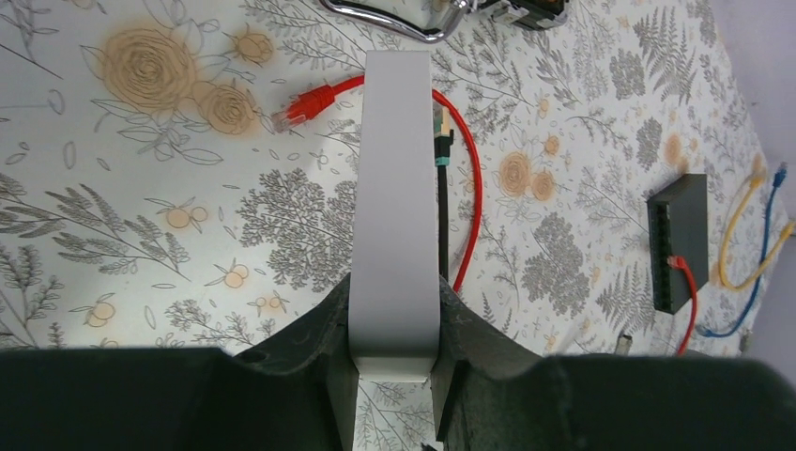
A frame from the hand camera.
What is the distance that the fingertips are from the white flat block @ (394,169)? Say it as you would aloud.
five centimetres
